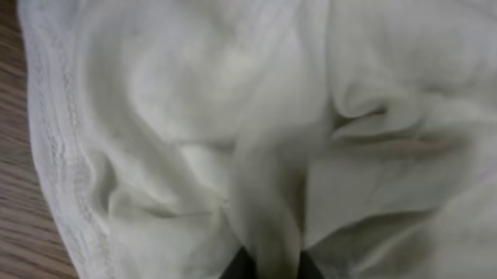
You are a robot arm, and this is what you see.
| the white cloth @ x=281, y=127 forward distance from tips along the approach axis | 1.7 centimetres |
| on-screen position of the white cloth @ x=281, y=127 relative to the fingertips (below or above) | above |
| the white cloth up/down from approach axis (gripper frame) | up by 4.1 centimetres |
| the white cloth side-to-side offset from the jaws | right by 0.3 centimetres |
